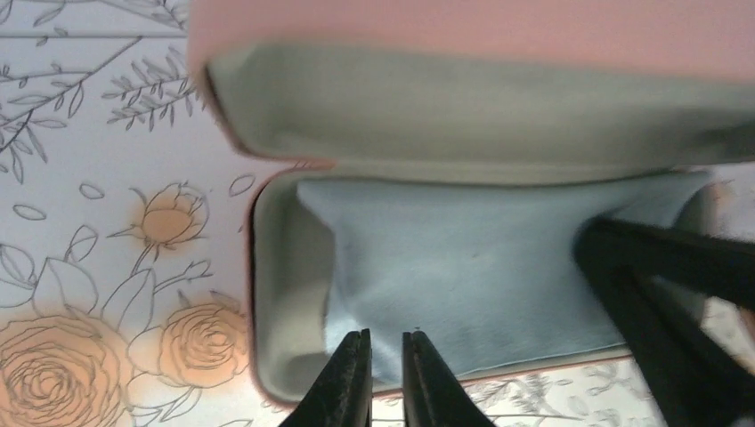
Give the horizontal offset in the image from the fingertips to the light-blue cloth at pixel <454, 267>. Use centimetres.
From here, 2.2 cm to the right.
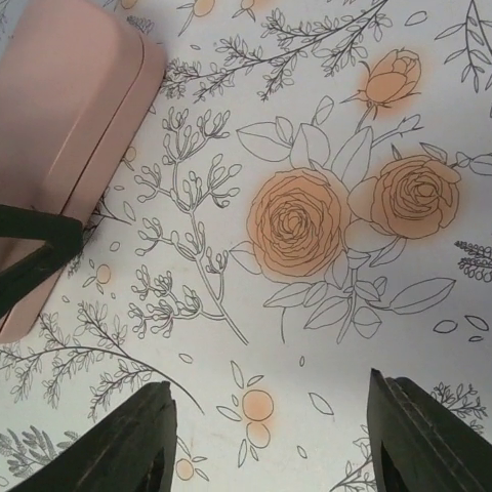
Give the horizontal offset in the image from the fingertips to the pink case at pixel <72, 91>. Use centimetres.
From here, 8.4 cm to the left.
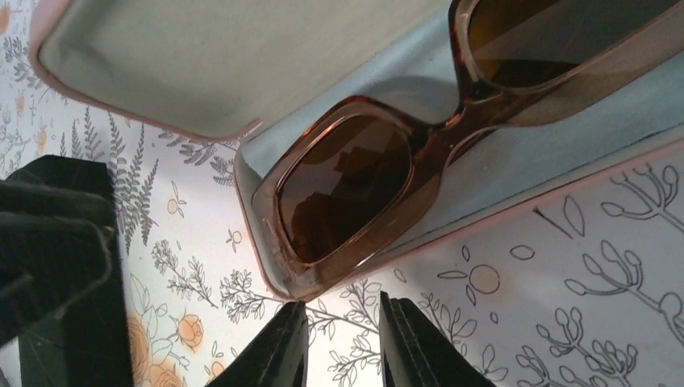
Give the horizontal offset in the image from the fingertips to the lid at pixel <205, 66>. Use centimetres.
From here, 5.1 cm to the left.
